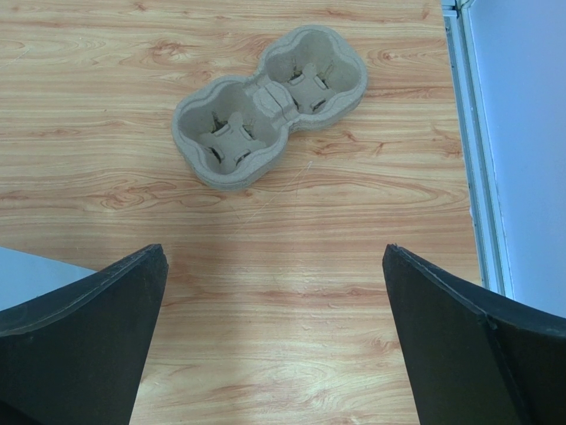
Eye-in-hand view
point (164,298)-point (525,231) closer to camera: point (164,298)
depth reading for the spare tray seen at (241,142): 42.0 cm
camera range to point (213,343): 39.2 cm
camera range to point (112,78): 44.9 cm
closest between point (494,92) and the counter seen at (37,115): the counter seen at (37,115)
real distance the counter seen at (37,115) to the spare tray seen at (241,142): 24.0 cm
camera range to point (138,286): 12.0 cm
